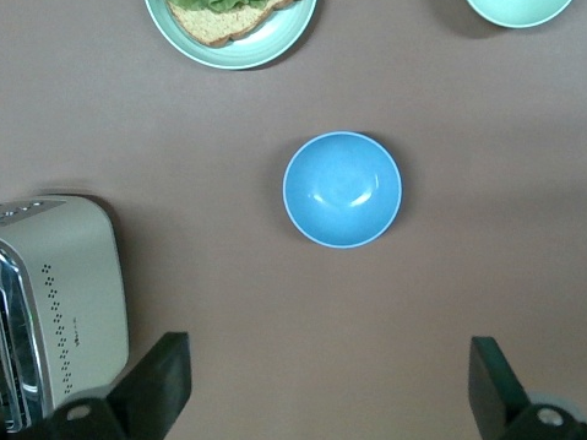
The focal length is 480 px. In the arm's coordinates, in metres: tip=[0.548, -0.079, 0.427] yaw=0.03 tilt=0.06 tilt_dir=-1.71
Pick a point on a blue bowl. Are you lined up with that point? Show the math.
Blue bowl: at (341, 180)
Going straight down, the gripper lands at: (356, 182)
Offset right in the image ~ -0.018 m
Offset up in the image ~ 0.002 m
Image right, in the arm's axes = (cos(yaw), sin(yaw)) = (cos(0.03), sin(0.03)) = (1.000, 0.030)
Image up, in the arm's axes = (-sin(yaw), cos(yaw)) = (-0.030, 1.000)
Move = offset right * image right + offset up * image up = -0.018 * (1.000, 0.030) + 0.002 * (-0.030, 1.000) = (-0.018, 0.001) m
Target = tip + move = (0.548, -0.079) + (-0.018, 0.001) = (0.530, -0.078) m
Length of the move = sqrt((-0.018)**2 + 0.001**2) = 0.018 m
Lined up (within 0.02 m)? 0.018 < 0.02, so yes
